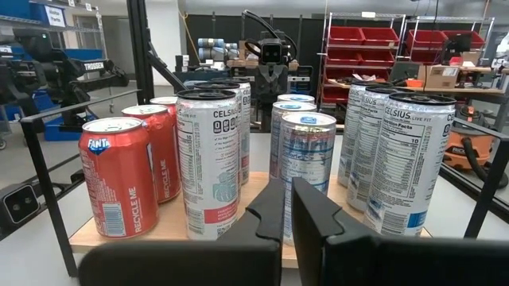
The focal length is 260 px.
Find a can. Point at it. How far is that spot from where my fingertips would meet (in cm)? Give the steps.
Where the fingertips would meet: at (279, 188), depth ≈ 10.9 cm
Can: at (114, 145), depth ≈ 24.5 cm
Forward = object depth - fingertip depth = 24.5 - 10.9 = 13.6 cm
Right of the fingertips ≈ -14.5 cm
Down from the fingertips ≈ -1.7 cm
Straight-line distance = sqrt(forward^2 + right^2 + down^2) = sqrt(13.6^2 + (-14.5)^2 + (-1.7)^2) = 20.0 cm
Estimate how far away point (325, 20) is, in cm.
429.6
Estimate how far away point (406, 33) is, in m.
4.18
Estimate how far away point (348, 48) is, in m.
4.25
